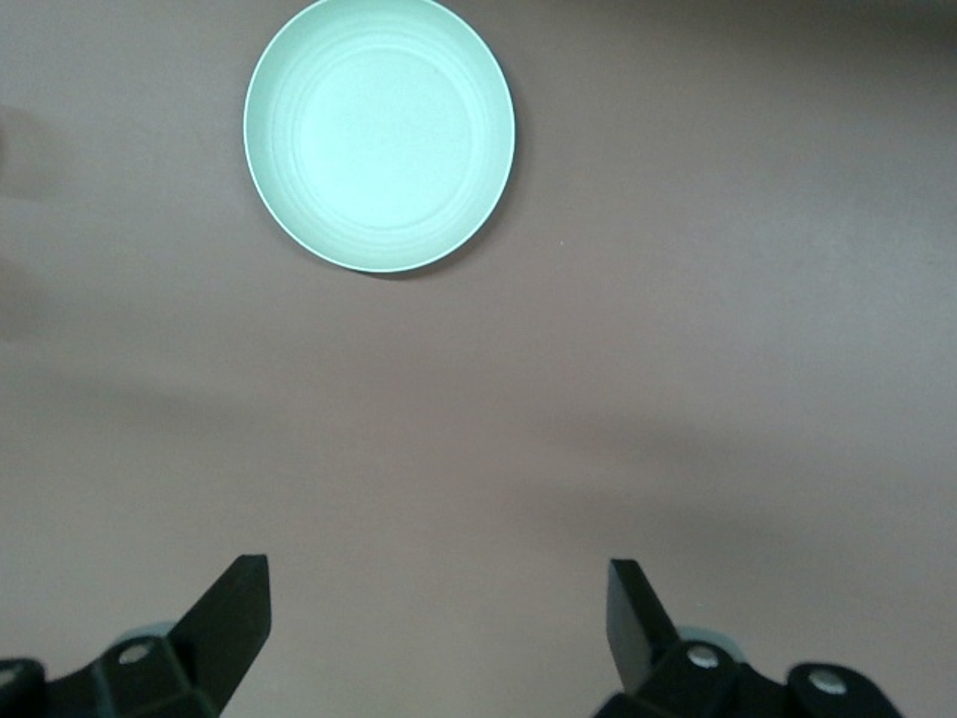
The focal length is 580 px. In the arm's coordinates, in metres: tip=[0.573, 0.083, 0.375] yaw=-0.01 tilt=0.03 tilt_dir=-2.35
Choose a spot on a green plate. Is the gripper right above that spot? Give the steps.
Green plate: at (380, 135)
Spot straight below the gripper: (474, 370)
Gap right in the picture ≈ -0.080 m
Gap up in the picture ≈ 0.209 m
Picture right, in the arm's axes = (cos(yaw), sin(yaw)) = (cos(-0.01), sin(-0.01)) = (1.000, -0.010)
Picture up, in the arm's axes = (-sin(yaw), cos(yaw)) = (0.010, 1.000)
Move = gap right · picture right + gap up · picture up = -0.080 · (1.000, -0.010) + 0.209 · (0.010, 1.000) = (-0.078, 0.210) m
Goal = tip + move = (0.573, 0.083) + (-0.078, 0.210) = (0.495, 0.293) m
Length of the move = √((-0.078)² + 0.210²) = 0.224 m
Lined up (within 0.02 m)? 0.224 ≥ 0.02, so no
